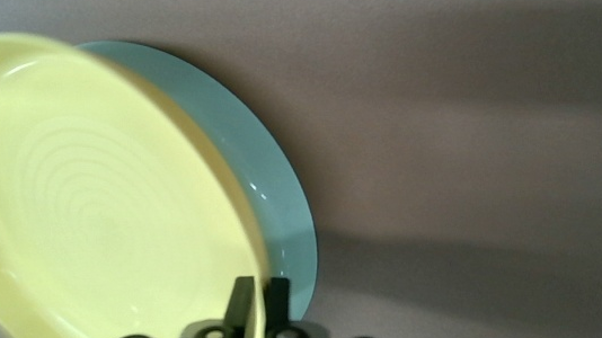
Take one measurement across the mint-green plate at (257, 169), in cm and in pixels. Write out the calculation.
Real size ≈ 12.0 cm
Edge pixels: (139, 44), (317, 271)
Size in pixels = √((317 − 139)² + (271 − 44)²) = 288 px
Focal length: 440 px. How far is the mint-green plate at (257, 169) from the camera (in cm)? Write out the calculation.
Depth = focal length × real size ÷ size in pixels = 440 × 12.0 ÷ 288 = 18.3 cm
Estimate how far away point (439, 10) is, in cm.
13.1
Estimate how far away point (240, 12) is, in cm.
15.9
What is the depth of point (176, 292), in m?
0.201
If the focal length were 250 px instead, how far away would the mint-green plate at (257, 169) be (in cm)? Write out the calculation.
Depth = focal length × real size ÷ size in pixels = 250 × 12.0 ÷ 288 = 10.4 cm
